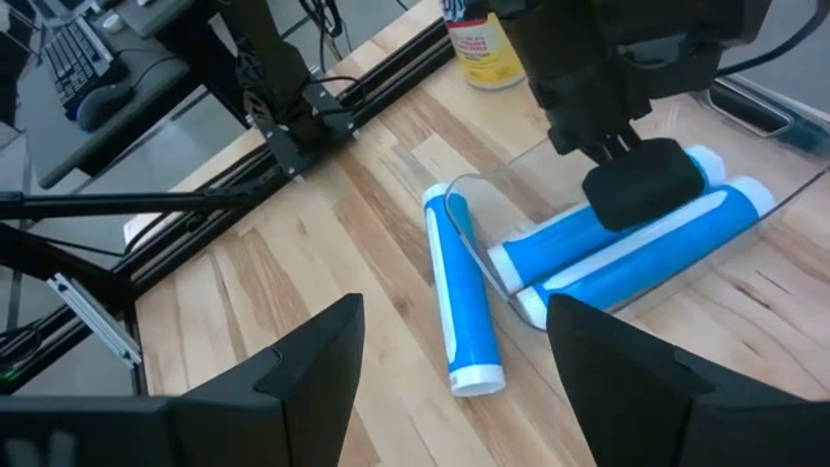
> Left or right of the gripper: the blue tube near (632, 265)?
right
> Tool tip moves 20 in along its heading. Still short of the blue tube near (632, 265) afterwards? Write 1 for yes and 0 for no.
0
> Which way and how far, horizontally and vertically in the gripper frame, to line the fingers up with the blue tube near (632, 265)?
6.6 in to the right, then 3.5 in down
